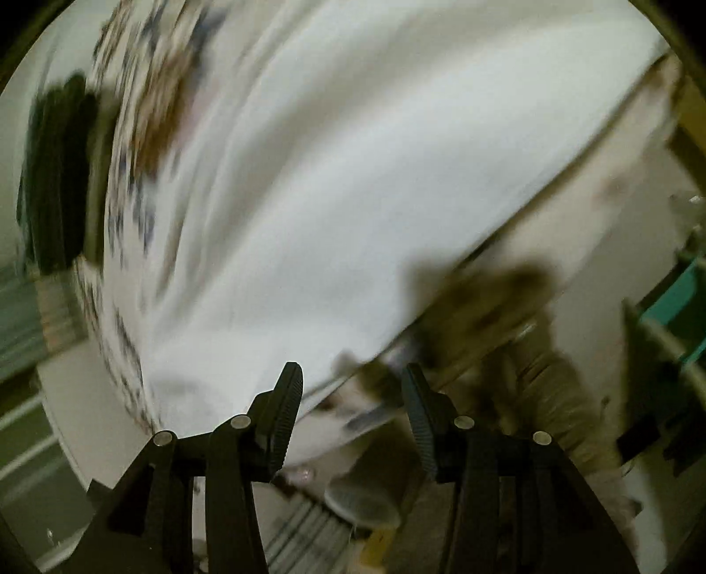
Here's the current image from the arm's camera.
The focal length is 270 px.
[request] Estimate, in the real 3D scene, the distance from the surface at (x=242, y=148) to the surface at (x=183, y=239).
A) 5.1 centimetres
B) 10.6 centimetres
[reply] B
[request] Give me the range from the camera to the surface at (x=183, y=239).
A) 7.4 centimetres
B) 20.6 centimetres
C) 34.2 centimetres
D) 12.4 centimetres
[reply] B
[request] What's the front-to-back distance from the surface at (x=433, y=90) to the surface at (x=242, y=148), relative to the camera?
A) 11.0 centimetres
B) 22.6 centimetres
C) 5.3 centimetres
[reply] C
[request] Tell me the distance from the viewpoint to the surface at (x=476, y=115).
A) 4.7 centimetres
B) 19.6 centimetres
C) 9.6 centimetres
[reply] C
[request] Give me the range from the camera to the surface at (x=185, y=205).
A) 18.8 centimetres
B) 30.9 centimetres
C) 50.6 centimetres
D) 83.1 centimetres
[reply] A
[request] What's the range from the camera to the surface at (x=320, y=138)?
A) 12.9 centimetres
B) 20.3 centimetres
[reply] A
